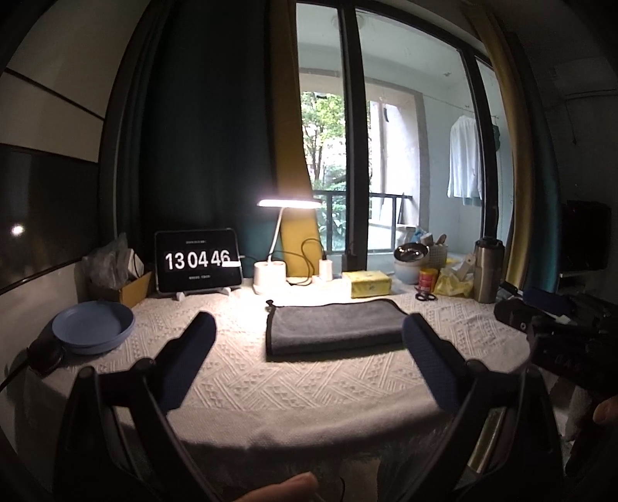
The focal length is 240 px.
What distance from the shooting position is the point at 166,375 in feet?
0.208

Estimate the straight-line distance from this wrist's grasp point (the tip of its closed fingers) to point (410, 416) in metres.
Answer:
0.220

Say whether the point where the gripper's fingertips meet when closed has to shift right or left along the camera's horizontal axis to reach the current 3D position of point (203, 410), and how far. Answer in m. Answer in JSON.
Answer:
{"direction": "left", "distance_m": 0.125}

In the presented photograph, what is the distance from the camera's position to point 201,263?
24.31 inches

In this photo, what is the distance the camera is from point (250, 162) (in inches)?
25.28

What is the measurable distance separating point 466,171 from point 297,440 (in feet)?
7.274

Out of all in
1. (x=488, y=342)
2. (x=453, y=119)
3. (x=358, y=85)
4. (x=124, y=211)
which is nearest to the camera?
(x=488, y=342)

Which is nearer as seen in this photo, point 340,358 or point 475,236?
point 340,358

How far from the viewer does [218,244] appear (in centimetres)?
66.2

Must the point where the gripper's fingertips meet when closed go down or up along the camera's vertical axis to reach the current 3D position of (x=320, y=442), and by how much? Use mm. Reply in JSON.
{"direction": "down", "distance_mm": 170}

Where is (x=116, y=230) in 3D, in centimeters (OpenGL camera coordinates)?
(-56.7, 5.6, -53.3)

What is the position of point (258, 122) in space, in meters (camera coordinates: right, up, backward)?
(-0.141, 0.368, -0.610)

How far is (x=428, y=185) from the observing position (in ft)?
7.677

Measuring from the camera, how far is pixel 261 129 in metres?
0.616

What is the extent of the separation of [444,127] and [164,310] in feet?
10.042

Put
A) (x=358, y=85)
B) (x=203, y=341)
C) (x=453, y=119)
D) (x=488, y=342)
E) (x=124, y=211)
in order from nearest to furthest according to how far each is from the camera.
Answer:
(x=203, y=341)
(x=488, y=342)
(x=124, y=211)
(x=358, y=85)
(x=453, y=119)

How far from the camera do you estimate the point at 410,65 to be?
200.2 centimetres

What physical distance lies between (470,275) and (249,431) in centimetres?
65.3

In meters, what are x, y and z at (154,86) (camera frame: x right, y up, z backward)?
(-0.500, 0.532, -0.512)

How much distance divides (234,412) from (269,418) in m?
0.043

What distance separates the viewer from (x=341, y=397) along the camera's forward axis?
0.857 ft

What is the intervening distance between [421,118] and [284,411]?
2922mm

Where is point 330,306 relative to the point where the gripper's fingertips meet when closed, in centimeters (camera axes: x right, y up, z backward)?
(5.5, -10.0, -41.8)

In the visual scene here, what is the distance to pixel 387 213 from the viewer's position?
269.7 cm

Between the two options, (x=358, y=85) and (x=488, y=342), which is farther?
(x=358, y=85)

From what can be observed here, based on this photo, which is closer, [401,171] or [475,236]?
[475,236]

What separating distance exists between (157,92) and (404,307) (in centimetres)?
97.8
